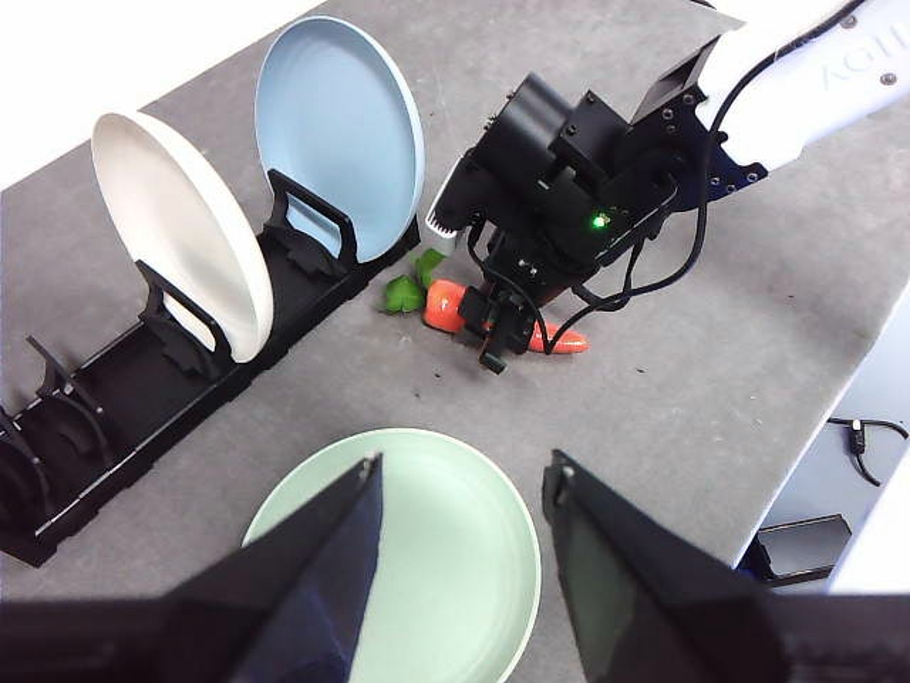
Q1. How far into the scene is the blue plate at pixel (343, 135), counting from the camera? Measure in cm.
A1. Approx. 55.8 centimetres

Q2. For a two-finger grasp, how wide is the blue plate at pixel (343, 135)? Measure in cm.
A2. Approx. 18.2 centimetres

